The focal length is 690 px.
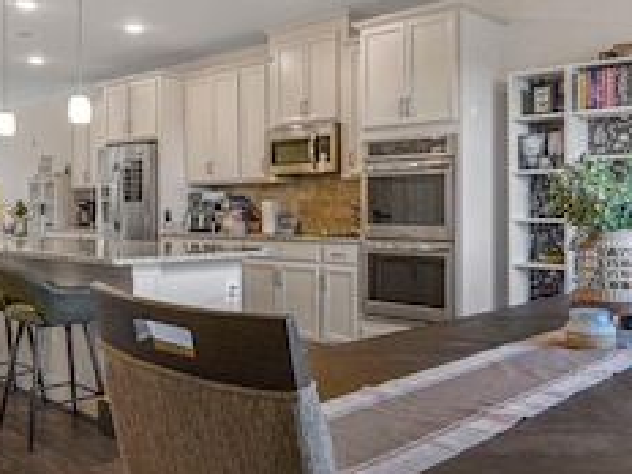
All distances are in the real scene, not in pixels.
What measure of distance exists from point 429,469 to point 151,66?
7.03 metres

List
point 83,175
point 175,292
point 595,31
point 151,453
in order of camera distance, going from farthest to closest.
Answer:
point 83,175, point 595,31, point 175,292, point 151,453

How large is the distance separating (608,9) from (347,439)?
395 cm

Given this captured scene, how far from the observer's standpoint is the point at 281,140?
18.5ft

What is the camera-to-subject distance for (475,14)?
4.42 metres

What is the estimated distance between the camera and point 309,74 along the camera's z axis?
17.8ft

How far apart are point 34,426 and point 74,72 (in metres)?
5.55

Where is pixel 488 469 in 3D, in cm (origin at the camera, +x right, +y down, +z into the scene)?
(24, 32, 97)

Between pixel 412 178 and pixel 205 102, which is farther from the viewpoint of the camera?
pixel 205 102

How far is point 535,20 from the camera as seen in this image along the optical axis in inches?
178

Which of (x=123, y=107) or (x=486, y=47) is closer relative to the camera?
(x=486, y=47)

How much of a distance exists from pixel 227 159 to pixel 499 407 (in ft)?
16.9

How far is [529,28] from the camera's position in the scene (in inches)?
179

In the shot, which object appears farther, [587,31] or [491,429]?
[587,31]

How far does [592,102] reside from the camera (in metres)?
3.99

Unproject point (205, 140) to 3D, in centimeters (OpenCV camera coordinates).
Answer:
(-101, -91, 640)

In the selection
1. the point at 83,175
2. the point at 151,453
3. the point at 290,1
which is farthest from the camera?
the point at 83,175

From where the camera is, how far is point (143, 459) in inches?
37.9

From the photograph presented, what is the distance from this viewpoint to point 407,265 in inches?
181

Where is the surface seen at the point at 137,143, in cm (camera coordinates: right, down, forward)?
(-174, -94, 682)

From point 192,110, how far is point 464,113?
10.1 ft

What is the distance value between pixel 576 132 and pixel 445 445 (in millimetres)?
3478

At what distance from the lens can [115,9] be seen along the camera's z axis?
5.26 m
